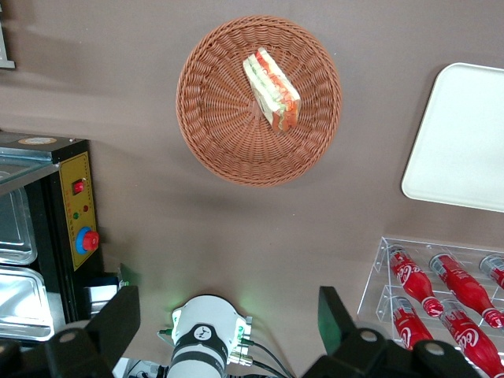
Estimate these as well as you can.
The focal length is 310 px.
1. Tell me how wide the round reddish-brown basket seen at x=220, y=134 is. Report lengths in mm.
291 millimetres
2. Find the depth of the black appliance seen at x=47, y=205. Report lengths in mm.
533 millimetres or so.
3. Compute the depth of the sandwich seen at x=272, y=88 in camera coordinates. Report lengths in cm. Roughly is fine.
The camera is 48 centimetres from the sandwich seen at x=272, y=88.
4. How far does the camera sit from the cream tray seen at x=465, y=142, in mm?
I'd estimate 598 millimetres.
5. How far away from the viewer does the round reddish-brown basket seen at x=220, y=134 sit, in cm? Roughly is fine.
Roughly 60 centimetres from the viewpoint.
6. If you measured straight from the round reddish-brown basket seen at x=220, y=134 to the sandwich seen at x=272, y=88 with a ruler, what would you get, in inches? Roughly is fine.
6 inches or so.
